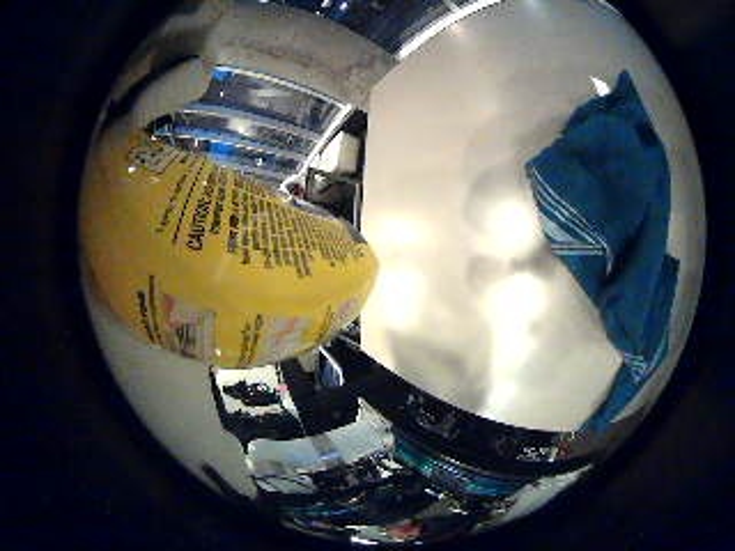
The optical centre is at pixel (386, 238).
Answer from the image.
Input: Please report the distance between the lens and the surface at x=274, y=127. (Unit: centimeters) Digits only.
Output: 225.3
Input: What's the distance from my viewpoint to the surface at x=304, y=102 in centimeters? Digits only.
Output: 222.6
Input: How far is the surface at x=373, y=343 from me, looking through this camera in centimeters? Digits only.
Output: 41.0
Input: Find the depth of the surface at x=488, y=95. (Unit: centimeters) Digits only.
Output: 24.7
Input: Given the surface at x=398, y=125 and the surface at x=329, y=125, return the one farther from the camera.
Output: surface at x=329, y=125
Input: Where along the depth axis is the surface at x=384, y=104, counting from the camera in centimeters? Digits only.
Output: 51.8
